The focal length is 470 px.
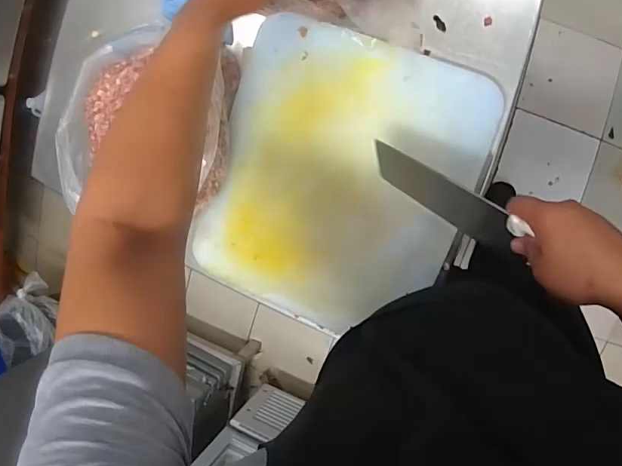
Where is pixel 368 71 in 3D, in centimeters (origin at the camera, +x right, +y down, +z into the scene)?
(7.3, -20.0, 55.3)

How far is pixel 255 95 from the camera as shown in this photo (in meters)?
0.61

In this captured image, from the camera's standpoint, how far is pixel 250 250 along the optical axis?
652 mm

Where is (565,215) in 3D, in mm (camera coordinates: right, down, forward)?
(220, -10, 360)

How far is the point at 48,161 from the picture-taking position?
790mm

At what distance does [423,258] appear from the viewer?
58.4 cm

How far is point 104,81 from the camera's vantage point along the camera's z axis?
62.9cm

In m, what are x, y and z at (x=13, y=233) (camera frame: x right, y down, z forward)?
(-1.471, 0.046, 1.974)

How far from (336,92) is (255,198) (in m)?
0.18

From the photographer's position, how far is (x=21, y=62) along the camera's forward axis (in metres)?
1.55

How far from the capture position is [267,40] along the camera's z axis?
1.922ft

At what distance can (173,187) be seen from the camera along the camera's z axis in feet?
1.21

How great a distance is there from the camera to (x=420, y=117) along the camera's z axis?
0.55m
